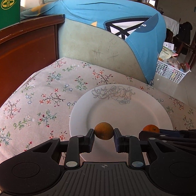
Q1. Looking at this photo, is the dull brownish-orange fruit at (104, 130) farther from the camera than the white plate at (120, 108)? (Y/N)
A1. N

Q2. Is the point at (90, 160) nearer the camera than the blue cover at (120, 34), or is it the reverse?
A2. point at (90, 160)

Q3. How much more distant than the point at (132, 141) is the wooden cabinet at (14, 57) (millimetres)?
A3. 121

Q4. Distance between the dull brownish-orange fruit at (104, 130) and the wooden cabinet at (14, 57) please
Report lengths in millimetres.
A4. 270

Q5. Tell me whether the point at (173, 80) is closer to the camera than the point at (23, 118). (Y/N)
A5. N

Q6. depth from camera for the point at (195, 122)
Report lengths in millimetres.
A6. 219

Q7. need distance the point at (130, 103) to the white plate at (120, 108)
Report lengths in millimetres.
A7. 32

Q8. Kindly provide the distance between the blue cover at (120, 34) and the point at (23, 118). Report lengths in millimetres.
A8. 295

